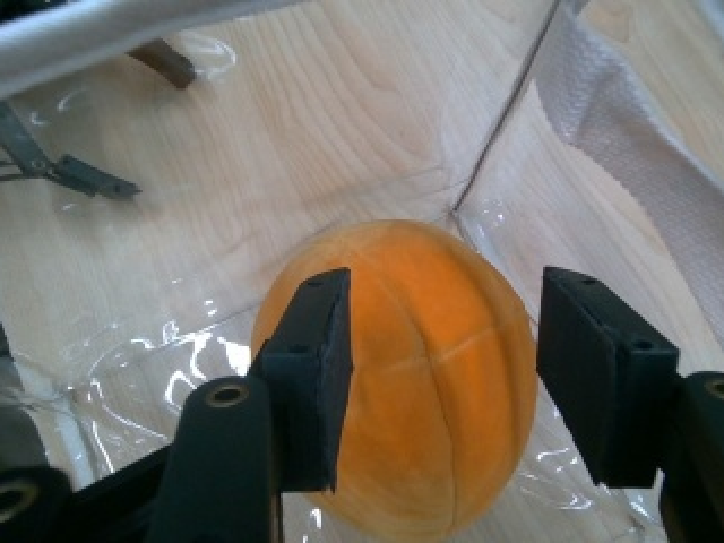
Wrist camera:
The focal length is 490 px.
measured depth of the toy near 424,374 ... 13.6 centimetres.
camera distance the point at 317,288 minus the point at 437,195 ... -19.4 centimetres.
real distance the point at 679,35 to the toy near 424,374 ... 32.5 centimetres.
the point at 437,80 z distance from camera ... 31.1 centimetres.
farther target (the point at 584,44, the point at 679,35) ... The point at 679,35.
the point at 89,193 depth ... 28.2 centimetres.
